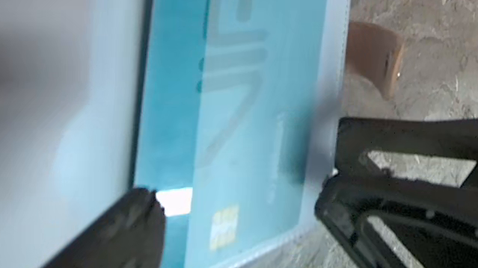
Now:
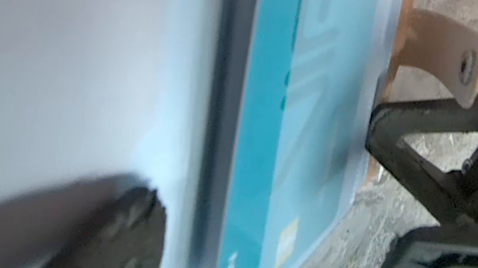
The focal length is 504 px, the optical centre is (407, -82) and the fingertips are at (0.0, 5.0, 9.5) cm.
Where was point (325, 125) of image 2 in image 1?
[262, 121]
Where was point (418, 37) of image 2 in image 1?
[352, 45]
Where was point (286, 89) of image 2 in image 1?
[201, 75]
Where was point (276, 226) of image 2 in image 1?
[207, 204]
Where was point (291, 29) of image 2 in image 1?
[200, 20]
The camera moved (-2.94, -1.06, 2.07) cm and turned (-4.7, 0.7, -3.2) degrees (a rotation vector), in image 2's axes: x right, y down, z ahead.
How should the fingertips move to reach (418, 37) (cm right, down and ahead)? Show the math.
Match in image 1: (352, 45)
Lens distortion: small
With the camera's turn undone = (352, 45) rotated by (4.7, -0.7, 3.2) degrees = (341, -1)
Parallax in x = 341 - 418 = -77 px
Pixels from centre = 341 - 407 = -66 px
Depth = (focal length * move right - pixels from centre * move ahead) / parallax = (504 * (-2.94) - (-66) * 2.07) / (-77) = (-1481.76 - (-136.62)) / (-77) = -1345.14 / (-77) = 17.5 cm
Right of the camera: about 0.4 cm
Down from the camera: about 3.8 cm
From the fingertips = (right, down, depth) - fingertips = (0.4, 3.8, 17.5) - (0.0, 5.0, 9.5) = (0.4, -1.2, 8.0) cm
Between the fingers? no
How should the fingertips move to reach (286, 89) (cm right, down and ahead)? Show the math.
Match in image 1: (201, 75)
Lens distortion: small
With the camera's turn undone = (201, 75) rotated by (4.7, -0.7, 3.2) degrees = (191, 20)
Parallax in x = 191 - 286 = -95 px
Pixels from centre = 191 - 407 = -216 px
Depth = (focal length * move right - pixels from centre * move ahead) / parallax = (504 * (-2.94) - (-216) * 2.07) / (-95) = (-1481.76 - (-447.12)) / (-95) = -1034.64 / (-95) = 10.9 cm
Right of the camera: about -2.6 cm
Down from the camera: about 3.4 cm
From the fingertips = (right, down, depth) - fingertips = (-2.6, 3.4, 10.9) - (0.0, 5.0, 9.5) = (-2.6, -1.6, 1.4) cm
Between the fingers? no
